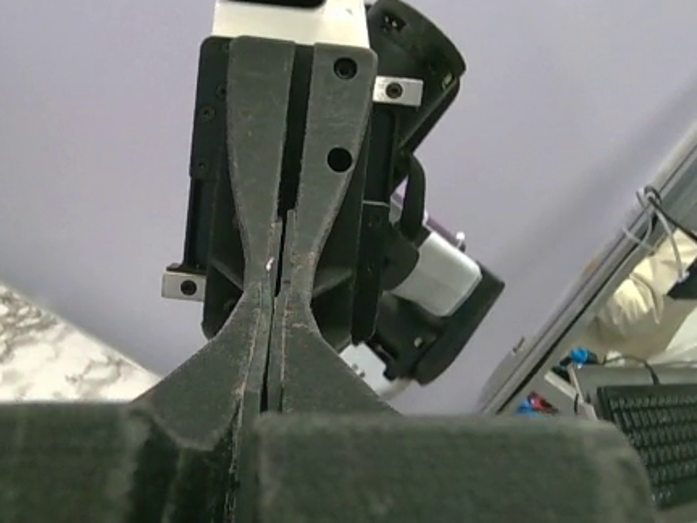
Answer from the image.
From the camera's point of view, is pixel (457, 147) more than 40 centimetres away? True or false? True.
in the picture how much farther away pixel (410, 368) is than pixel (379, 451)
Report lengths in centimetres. 54.4 centimetres.
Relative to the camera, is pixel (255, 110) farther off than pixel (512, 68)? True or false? False.
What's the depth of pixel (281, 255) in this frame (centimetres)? 17.4 centimetres.
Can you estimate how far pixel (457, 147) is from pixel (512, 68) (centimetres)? 11.2 centimetres.
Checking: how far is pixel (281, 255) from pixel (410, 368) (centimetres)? 42.2 centimetres.
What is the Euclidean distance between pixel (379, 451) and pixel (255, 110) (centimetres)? 17.5 centimetres.
